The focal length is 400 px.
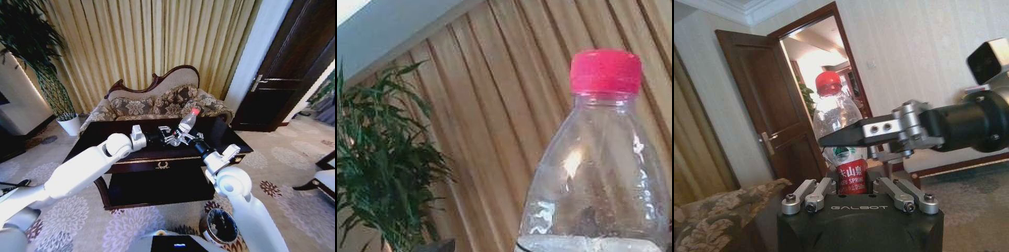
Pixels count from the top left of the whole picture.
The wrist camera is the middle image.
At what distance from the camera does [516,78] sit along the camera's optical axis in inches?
103.48

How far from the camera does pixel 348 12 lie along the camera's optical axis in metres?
2.19

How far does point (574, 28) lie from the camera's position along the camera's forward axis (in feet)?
8.01

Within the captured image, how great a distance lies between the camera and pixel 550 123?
98.85 inches

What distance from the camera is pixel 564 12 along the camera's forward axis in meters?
2.47

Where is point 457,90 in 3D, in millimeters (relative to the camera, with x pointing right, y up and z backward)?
(-321, 245, -2835)

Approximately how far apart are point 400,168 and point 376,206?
242 millimetres

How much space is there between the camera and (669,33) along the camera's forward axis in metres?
2.15

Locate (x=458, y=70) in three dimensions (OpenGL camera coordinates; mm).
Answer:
(-312, 385, -2833)

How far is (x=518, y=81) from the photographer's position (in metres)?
2.62

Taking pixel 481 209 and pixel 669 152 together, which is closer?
pixel 669 152

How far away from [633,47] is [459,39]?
3.927 feet

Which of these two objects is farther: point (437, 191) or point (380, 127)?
point (437, 191)

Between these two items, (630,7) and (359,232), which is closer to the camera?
(630,7)

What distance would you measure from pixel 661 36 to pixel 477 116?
1270mm

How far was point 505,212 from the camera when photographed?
267.5cm

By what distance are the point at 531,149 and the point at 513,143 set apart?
12.9cm
